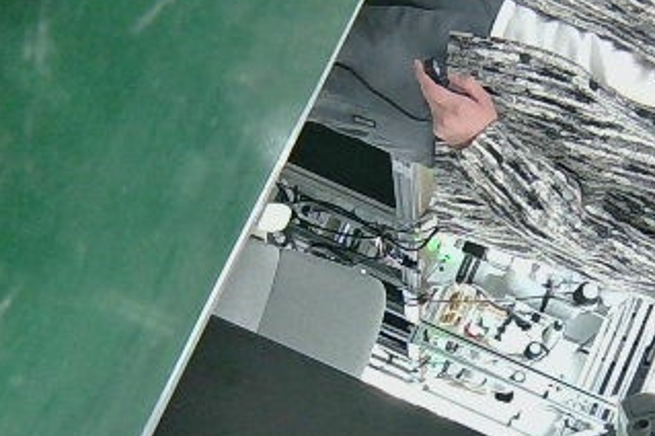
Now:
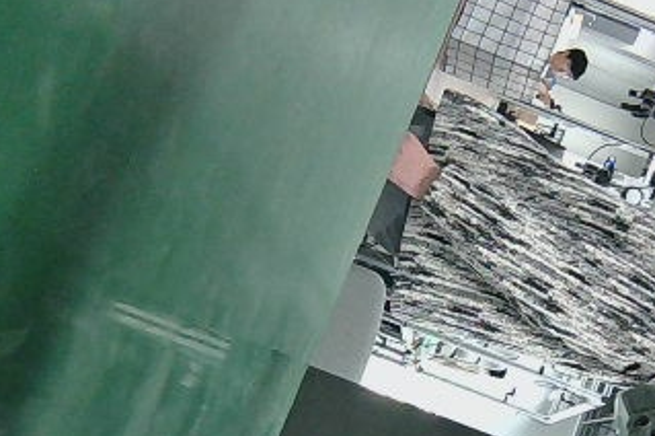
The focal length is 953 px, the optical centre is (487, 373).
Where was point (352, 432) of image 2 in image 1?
[317, 412]
